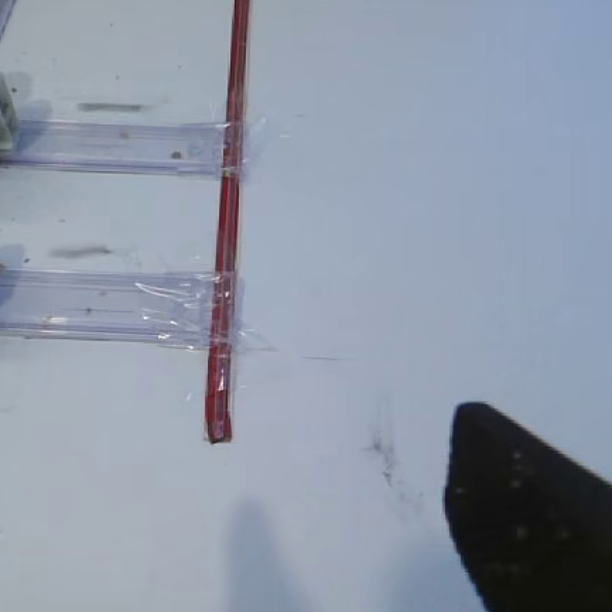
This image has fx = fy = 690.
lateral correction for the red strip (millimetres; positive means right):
7
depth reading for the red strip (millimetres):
304
